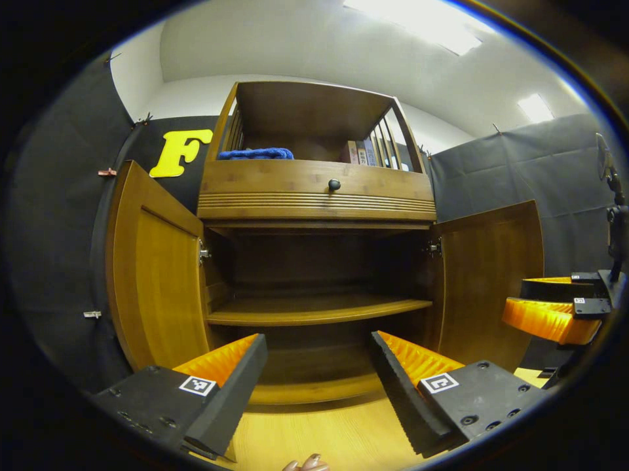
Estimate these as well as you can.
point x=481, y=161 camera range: 96.2 cm.
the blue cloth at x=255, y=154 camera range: 48.5 cm.
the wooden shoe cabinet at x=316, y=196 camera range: 43.7 cm.
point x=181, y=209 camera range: 27.6 cm.
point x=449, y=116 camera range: 185.1 cm.
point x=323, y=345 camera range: 76.4 cm.
